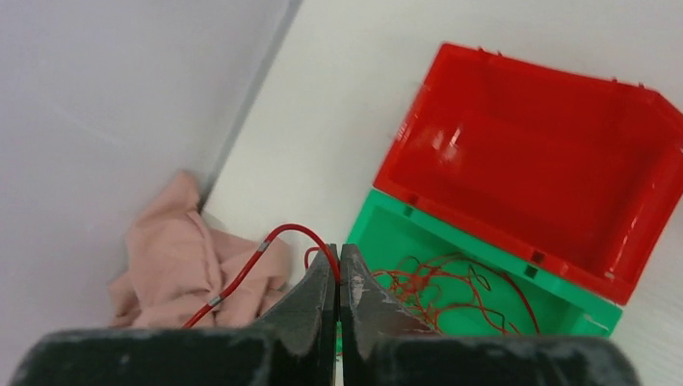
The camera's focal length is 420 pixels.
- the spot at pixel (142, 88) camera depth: 41.4 centimetres
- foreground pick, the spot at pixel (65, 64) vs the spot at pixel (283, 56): the spot at pixel (65, 64)
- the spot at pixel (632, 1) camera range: 31.9 centimetres
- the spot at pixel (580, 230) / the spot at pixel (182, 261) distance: 38.0 centimetres
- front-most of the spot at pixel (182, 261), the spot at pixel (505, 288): the spot at pixel (505, 288)
